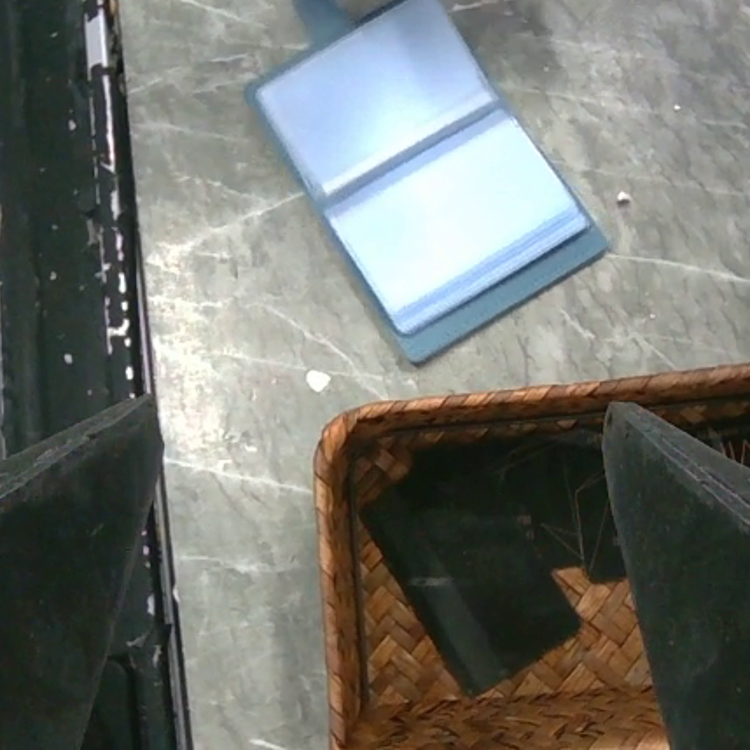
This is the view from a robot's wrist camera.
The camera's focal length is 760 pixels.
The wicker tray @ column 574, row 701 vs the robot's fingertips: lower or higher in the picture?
lower
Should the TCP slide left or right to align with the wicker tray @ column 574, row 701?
right
